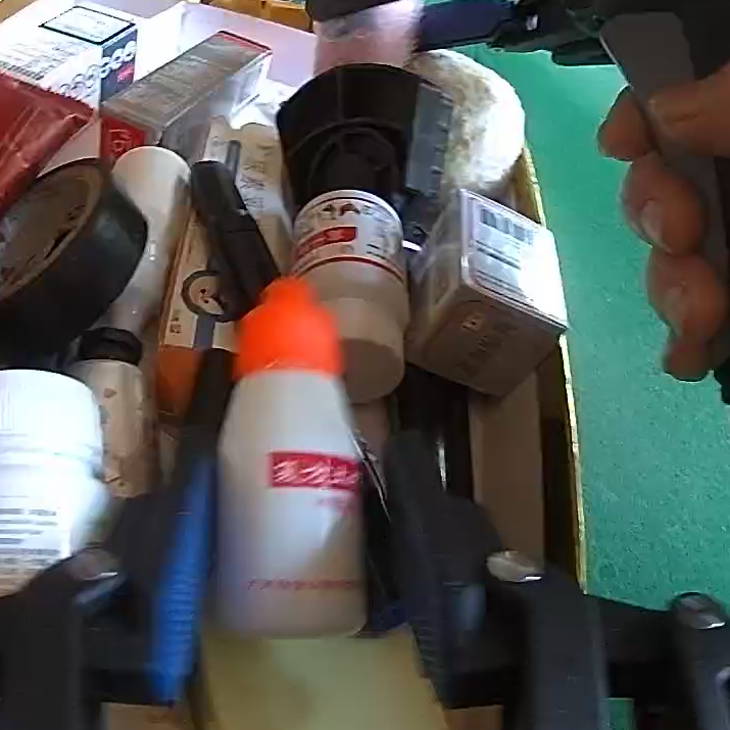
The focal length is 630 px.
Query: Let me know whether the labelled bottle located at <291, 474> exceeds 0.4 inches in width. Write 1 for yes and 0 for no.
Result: 1
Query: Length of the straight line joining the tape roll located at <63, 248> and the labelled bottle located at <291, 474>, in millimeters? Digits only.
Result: 73
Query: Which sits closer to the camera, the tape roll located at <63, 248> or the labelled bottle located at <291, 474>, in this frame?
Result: labelled bottle
